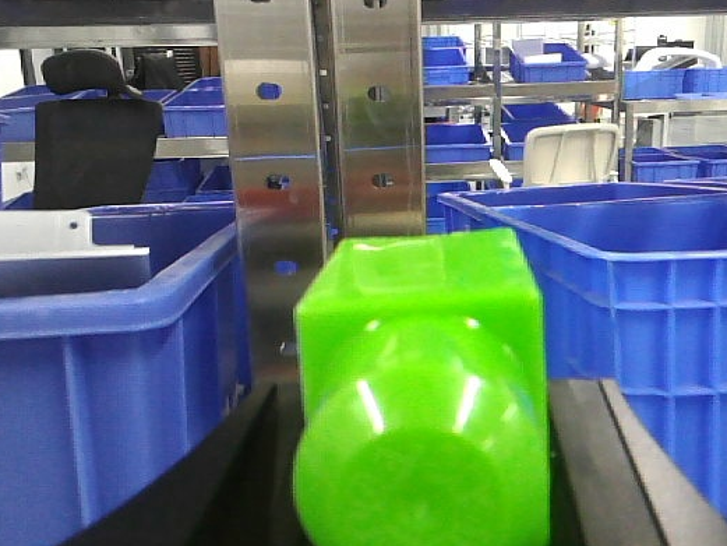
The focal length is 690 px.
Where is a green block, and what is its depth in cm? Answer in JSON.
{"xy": [422, 331], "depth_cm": 8.8}
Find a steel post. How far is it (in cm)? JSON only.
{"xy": [363, 136], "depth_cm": 35.8}
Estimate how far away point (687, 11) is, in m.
1.169
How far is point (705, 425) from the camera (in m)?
0.383
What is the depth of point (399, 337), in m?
0.087
